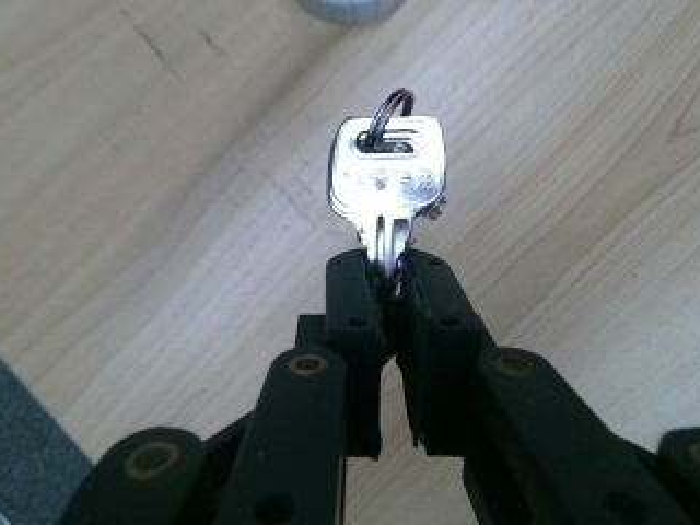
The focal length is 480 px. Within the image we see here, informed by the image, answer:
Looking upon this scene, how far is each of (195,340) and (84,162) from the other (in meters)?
0.10

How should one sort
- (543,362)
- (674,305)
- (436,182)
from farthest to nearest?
(674,305) → (436,182) → (543,362)

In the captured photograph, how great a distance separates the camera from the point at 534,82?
203 millimetres

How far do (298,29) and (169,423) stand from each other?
0.599 ft

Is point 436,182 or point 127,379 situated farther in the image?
point 127,379

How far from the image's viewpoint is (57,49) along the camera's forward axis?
21.2cm

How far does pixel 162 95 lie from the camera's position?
0.21m

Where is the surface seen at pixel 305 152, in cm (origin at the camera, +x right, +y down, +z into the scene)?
(-2.0, -4.8, 20.6)

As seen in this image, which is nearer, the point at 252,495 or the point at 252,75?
the point at 252,495

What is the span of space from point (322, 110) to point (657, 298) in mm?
161

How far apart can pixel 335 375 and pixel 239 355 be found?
0.14 meters

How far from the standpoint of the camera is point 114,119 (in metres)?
0.21

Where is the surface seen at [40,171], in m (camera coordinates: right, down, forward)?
(-0.141, -0.041, 0.211)

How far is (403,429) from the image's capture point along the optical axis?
0.20 m

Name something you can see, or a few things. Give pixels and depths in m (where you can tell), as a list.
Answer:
- silver key (388, 184): 0.102 m
- thin wire ring (392, 110)

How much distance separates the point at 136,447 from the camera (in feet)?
0.19

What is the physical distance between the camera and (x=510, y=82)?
203mm

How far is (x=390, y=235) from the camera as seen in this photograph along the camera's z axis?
104mm
